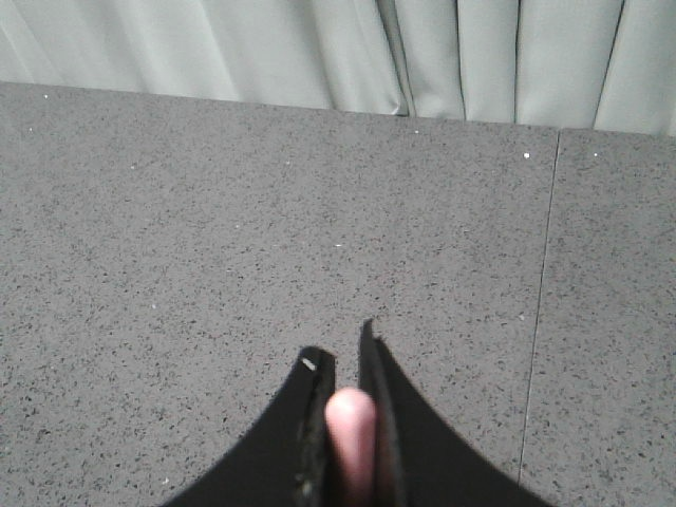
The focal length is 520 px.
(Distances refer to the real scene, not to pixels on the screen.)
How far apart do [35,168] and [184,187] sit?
7.28 inches

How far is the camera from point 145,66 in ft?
2.076

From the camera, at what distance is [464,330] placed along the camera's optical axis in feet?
1.147

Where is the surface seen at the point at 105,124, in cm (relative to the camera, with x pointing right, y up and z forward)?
(-26.9, 13.7, 61.3)

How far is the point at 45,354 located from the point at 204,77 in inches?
14.41

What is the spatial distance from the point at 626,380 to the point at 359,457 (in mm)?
283

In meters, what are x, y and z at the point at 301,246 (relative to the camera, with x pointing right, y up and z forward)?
(-0.027, -0.004, 0.427)

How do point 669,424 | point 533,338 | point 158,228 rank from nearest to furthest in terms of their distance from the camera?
point 669,424
point 533,338
point 158,228

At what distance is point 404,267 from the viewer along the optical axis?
1.302 ft

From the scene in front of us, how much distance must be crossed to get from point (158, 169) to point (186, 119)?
9.3cm

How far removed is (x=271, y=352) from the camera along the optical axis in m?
0.356

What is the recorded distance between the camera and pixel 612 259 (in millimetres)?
379

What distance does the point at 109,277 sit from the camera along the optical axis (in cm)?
42.8

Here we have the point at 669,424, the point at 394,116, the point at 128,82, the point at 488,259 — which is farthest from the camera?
the point at 128,82

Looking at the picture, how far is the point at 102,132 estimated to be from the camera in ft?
1.969

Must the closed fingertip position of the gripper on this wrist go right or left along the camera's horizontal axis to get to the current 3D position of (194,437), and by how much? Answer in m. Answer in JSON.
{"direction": "left", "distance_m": 0.088}

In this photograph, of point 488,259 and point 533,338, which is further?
point 488,259

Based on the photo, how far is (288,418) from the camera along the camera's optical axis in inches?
3.23

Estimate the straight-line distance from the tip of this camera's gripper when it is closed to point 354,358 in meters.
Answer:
0.232

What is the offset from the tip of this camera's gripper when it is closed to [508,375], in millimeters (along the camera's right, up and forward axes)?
(104, -51, 206)

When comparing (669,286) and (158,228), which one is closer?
(669,286)

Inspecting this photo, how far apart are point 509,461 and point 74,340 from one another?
0.306 metres

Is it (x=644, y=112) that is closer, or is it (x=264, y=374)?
(x=264, y=374)

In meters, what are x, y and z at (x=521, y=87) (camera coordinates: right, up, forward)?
(0.174, 0.144, 0.489)

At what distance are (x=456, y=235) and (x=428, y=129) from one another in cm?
15.4

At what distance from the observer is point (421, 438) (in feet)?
0.248

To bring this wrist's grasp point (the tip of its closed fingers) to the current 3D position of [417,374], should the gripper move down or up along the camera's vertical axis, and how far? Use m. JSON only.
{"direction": "down", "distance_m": 0.052}
